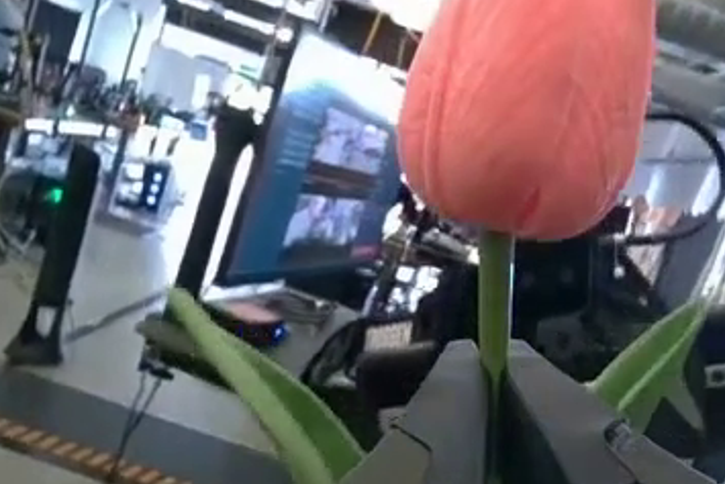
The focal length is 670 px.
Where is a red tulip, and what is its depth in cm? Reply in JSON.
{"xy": [529, 72], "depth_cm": 8.3}
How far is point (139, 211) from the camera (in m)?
5.279
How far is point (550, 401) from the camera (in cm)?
8.3
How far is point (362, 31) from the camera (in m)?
5.230
